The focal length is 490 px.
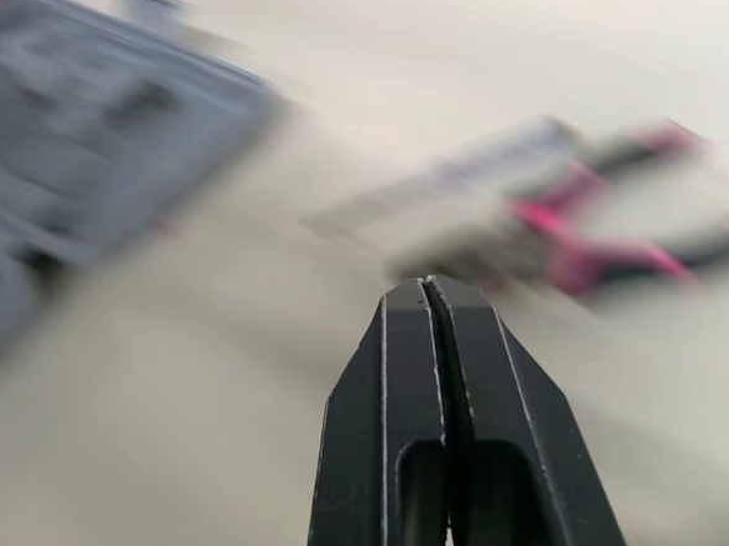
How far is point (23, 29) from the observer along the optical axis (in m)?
0.28

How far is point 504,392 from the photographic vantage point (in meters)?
0.06

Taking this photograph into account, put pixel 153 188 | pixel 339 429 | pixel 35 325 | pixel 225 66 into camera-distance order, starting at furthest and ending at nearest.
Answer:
pixel 225 66 → pixel 153 188 → pixel 35 325 → pixel 339 429

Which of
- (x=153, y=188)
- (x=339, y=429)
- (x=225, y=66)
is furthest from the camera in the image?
(x=225, y=66)

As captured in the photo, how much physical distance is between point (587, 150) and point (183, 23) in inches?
9.90

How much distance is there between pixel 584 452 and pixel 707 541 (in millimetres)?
118

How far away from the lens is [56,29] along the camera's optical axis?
0.926 ft

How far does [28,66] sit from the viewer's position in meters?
0.26

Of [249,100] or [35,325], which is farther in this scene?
[249,100]

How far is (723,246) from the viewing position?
19.0 centimetres

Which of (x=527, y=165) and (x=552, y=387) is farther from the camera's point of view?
(x=527, y=165)

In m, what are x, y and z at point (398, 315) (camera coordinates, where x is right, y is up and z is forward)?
(0.005, -0.006, 0.075)

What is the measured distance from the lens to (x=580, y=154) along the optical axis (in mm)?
226

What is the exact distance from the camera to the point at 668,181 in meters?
0.21

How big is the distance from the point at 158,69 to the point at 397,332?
245 mm

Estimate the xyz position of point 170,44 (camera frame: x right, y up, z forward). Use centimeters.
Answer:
(-10.6, 12.5, 26.6)

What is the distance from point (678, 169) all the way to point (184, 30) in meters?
0.28

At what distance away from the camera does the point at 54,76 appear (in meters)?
0.26

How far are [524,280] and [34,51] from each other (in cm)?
28.7

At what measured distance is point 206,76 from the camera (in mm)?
251

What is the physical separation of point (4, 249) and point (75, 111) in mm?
90

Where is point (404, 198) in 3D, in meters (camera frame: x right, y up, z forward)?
(0.017, 0.033, 0.213)
